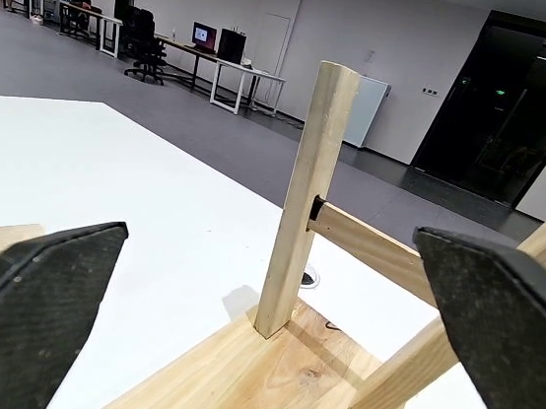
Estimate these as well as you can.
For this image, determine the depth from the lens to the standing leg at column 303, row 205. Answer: Roughly 0.216m
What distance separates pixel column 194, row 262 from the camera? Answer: Roughly 0.330m
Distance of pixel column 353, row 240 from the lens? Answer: Roughly 0.207m
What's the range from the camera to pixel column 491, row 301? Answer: Roughly 0.062m
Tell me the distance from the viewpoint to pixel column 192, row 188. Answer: Roughly 0.494m
